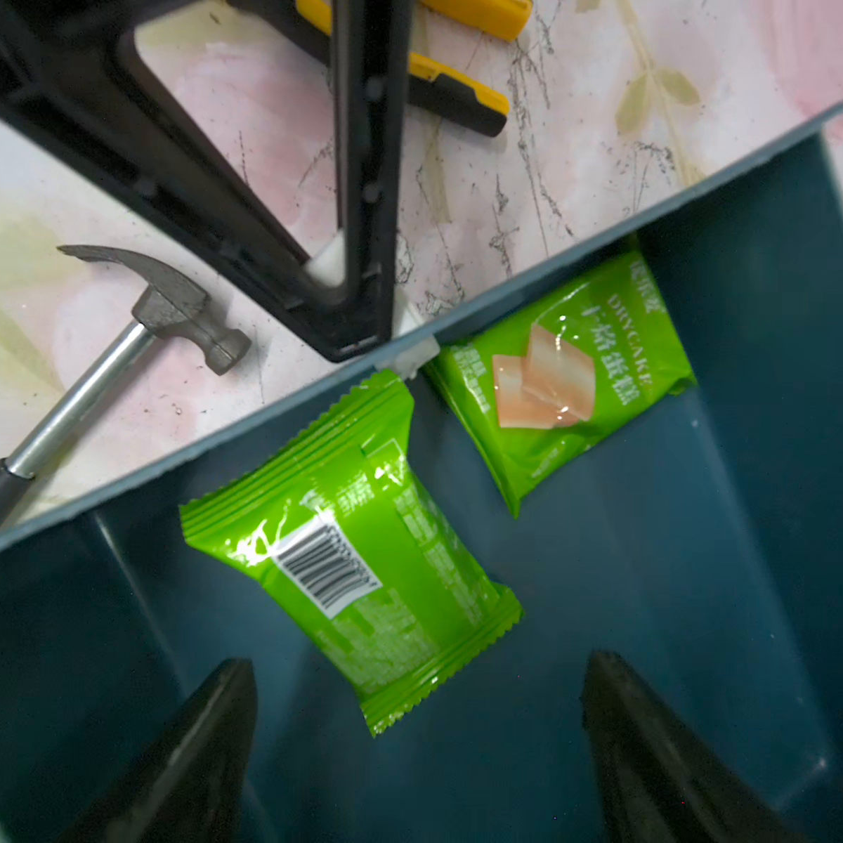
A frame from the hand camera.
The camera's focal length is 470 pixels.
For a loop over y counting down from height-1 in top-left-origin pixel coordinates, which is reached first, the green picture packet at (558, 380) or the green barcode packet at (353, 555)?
the green barcode packet
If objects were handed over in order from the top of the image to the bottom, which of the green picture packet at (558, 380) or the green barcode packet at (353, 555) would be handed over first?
the green picture packet
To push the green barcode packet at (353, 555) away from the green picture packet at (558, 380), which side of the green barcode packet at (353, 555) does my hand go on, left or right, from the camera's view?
right
